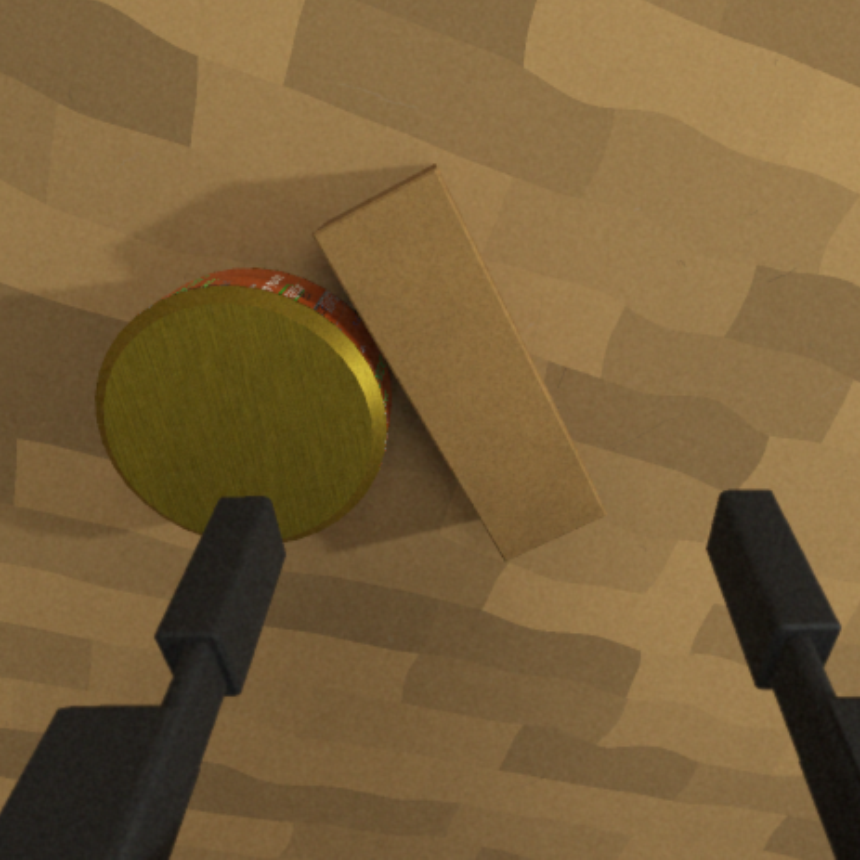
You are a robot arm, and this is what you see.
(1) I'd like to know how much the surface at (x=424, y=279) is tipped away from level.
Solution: 0 deg.
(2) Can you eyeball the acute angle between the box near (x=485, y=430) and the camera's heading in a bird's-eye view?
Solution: 29 deg.
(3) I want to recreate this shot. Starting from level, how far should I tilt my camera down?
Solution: 66 deg.
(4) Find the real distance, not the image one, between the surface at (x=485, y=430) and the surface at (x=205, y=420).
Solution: 8.3 centimetres.
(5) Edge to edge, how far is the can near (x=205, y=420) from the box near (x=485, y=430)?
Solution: 0.5 centimetres.
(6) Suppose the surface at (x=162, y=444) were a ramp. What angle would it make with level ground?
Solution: 0 deg.
